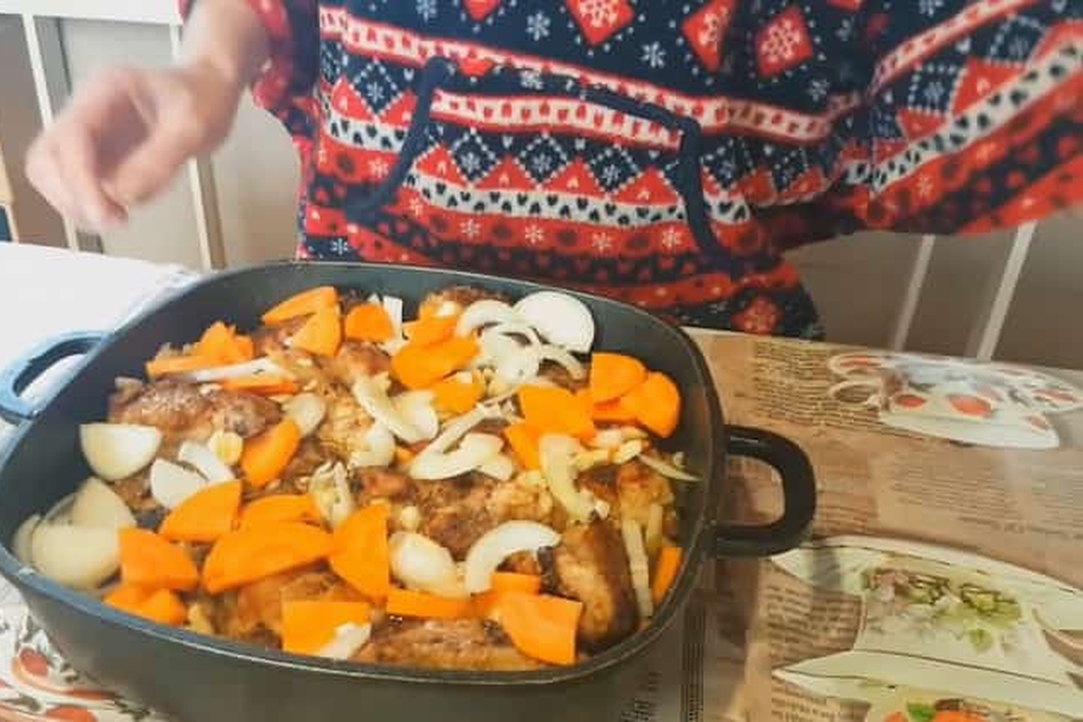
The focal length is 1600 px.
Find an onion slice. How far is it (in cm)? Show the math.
Location: (503, 550)
Edges: (464, 575), (546, 526)
Apparent size = √((546 - 464)² + (575 - 526)²) = 96 px
Physical size ≈ 3.8 cm
Depth = focal length × physical size / apparent size = 1600 × 3.8 / 96 = 63.3 cm
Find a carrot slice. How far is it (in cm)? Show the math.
Location: (264, 553)
Edges: (204, 570), (329, 534)
Apparent size = √((329 - 204)² + (570 - 534)²) = 130 px
Physical size ≈ 5.1 cm
Depth = focal length × physical size / apparent size = 1600 × 5.1 / 130 = 62.8 cm
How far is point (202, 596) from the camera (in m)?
0.622
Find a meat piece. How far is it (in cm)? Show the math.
Location: (445, 645)
Edges: (368, 642), (541, 664)
Apparent size = √((541 - 368)² + (664 - 642)²) = 174 px
Physical size ≈ 6.5 cm
Depth = focal length × physical size / apparent size = 1600 × 6.5 / 174 = 59.8 cm
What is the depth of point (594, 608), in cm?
60.2
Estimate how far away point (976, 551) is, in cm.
70.8
